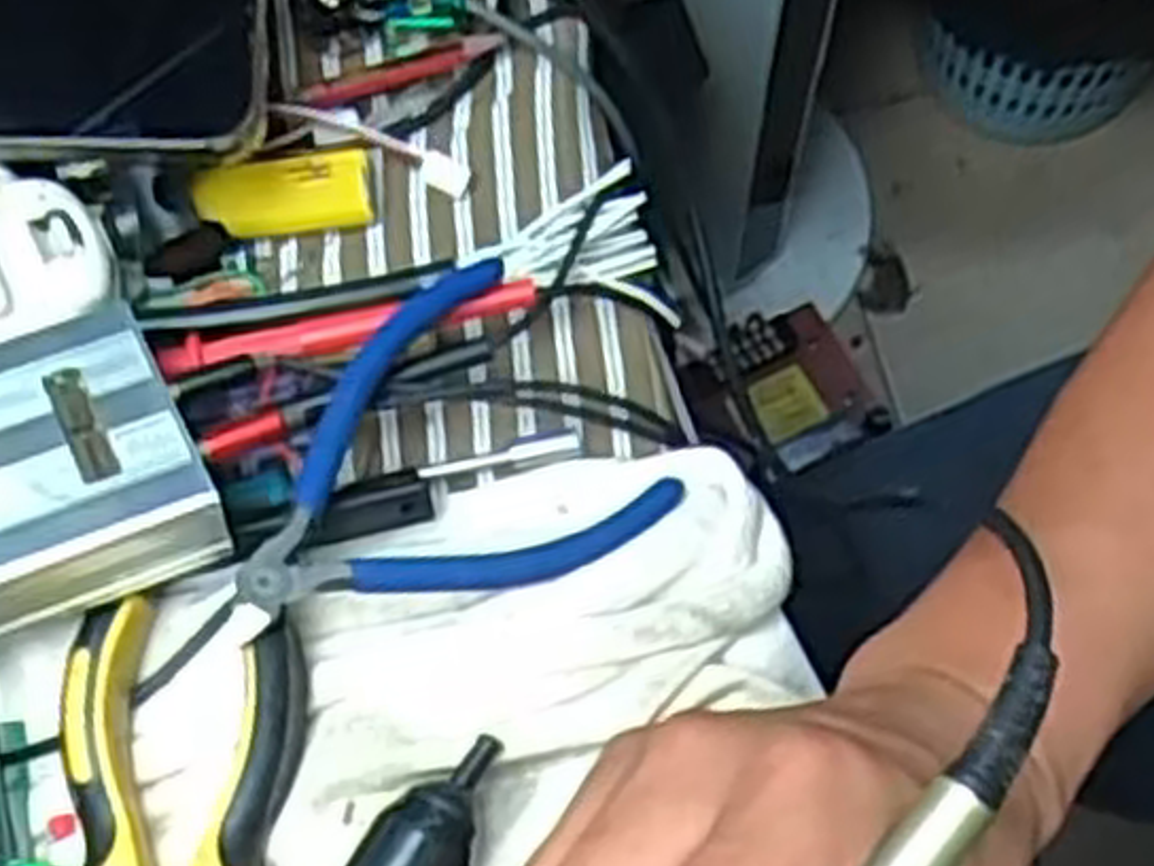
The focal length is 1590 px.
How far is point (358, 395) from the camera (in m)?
0.37
